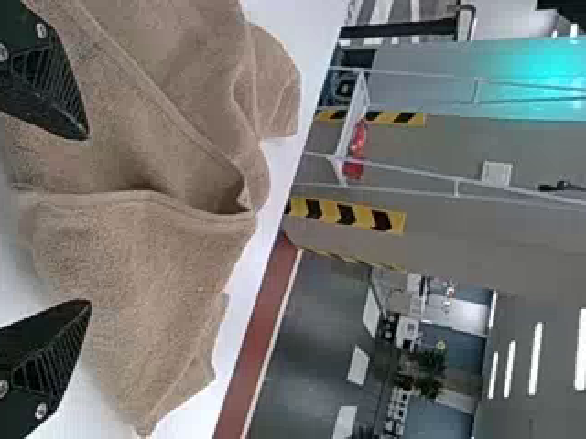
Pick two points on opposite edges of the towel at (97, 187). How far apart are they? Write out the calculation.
Physical size ≈ 19.1 cm
Opposite edges: (6, 158), (250, 237)
Size in pixels = sqrt((250 - 6)^2 + (237 - 158)^2) = 256 px
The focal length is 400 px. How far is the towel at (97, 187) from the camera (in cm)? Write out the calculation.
Distance = focal length * physical size / size in pixels = 400 * 19.1 / 256 = 29.8 cm
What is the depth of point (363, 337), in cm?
673.5
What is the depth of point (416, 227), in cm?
200.8
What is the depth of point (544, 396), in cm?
614.4
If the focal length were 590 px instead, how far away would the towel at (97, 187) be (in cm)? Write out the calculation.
Distance = focal length * physical size / size in pixels = 590 * 19.1 / 256 = 44.0 cm
